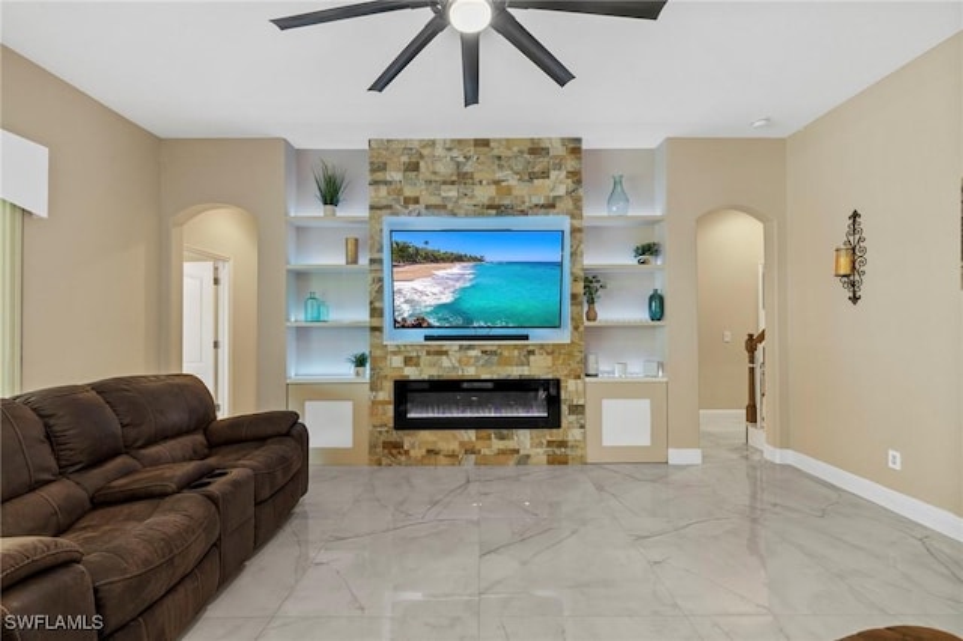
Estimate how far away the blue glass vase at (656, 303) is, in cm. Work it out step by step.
Endpoints: (656, 288), (656, 321)
Physical size ≈ 31.2 cm
Size in pixels = 321 - 288 = 33 px
Focal length ≈ 540 px
Distance = focal length * physical size / size in pixels = 540 * 31.2 / 33 = 510.5 cm
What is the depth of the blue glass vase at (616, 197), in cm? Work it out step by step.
Endpoints: (620, 174), (616, 215)
Physical size ≈ 39.4 cm
Size in pixels = sqrt((620 - 616)^2 + (215 - 174)^2) = 41 px
Distance = focal length * physical size / size in pixels = 540 * 39.4 / 41 = 518.9 cm
